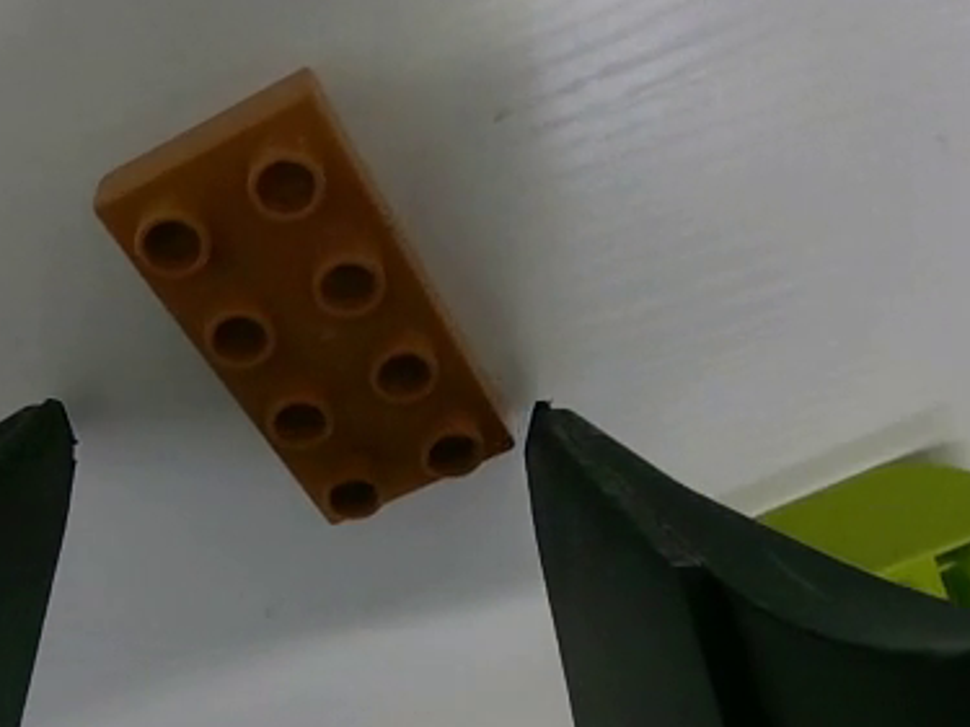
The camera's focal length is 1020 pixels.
Q: If a zoomed-in crop is centered on the orange-brown lego at pixel <254, 221> and I want it on the lime green lego at pixel <942, 531> instead, which way do I slide the crop, left or right?
A: right
Q: To pan the camera from the orange-brown lego at pixel <254, 221> toward the lime green lego at pixel <942, 531>, which way should it turn, right or left?
A: right
Q: Reading the photo row by row from the bottom, which of the orange-brown lego at pixel <254, 221> or the lime green lego at pixel <942, 531> would you reach first?
A: the lime green lego
